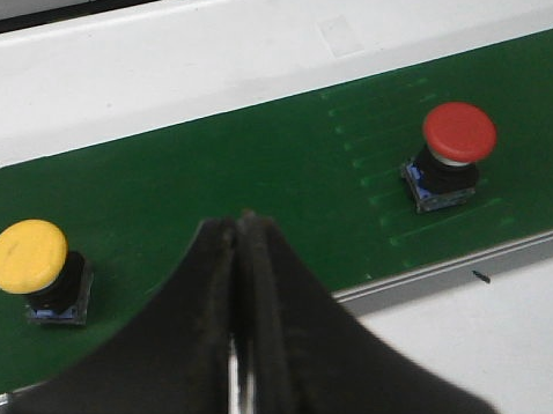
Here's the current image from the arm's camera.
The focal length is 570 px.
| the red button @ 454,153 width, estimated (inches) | 1.5 |
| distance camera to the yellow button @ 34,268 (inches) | 11.3 |
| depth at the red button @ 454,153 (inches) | 12.5 |
